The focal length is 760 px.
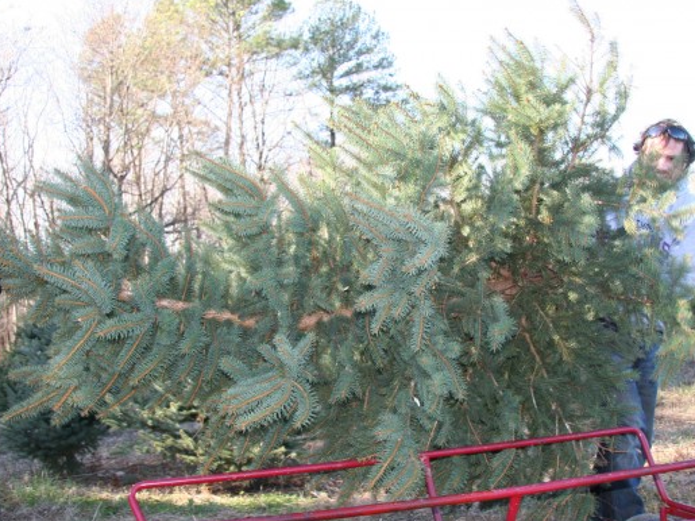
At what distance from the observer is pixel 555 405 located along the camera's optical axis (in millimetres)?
2908

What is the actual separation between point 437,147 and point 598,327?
102 cm

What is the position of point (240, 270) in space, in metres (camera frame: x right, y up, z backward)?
(-0.35, -0.03, -2.48)

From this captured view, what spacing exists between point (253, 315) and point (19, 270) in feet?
2.44

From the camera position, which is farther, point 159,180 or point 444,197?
point 159,180

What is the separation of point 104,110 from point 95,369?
19.4m

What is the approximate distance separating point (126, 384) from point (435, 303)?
105 centimetres

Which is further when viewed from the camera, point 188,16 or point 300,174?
point 188,16

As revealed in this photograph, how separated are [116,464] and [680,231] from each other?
689 cm

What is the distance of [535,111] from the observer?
106 inches

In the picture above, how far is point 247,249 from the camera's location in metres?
2.41

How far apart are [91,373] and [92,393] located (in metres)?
0.07

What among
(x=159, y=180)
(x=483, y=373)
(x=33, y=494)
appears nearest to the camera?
(x=483, y=373)

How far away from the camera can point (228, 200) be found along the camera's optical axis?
237 centimetres

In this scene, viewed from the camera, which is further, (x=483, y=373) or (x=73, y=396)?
(x=483, y=373)

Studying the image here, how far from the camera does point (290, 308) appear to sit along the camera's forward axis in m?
2.47

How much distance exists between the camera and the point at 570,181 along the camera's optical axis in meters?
2.75

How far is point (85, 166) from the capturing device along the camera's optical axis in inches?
92.2

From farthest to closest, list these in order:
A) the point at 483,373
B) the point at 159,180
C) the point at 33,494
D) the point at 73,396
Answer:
the point at 159,180
the point at 33,494
the point at 483,373
the point at 73,396

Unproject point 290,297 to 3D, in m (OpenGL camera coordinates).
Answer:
(-0.18, -0.12, -2.44)

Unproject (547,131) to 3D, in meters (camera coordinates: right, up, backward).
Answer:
(0.72, 0.46, -2.72)

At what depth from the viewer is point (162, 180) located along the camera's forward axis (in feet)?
74.4

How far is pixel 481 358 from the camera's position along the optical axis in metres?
2.84
